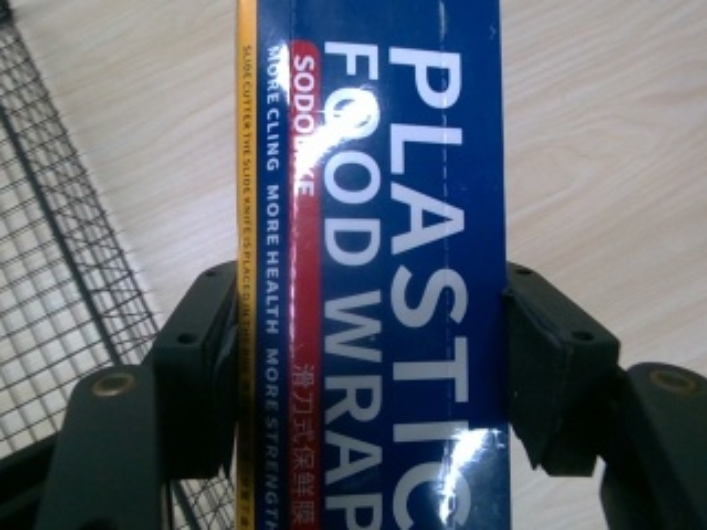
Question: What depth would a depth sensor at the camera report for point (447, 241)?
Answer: Close to 8.5 centimeters.

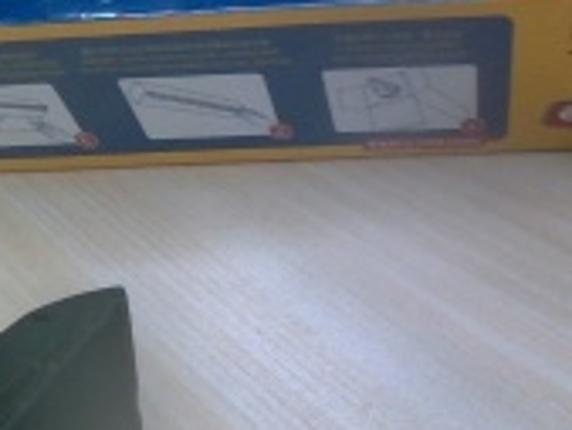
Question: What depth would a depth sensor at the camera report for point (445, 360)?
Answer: Close to 16.5 centimeters.

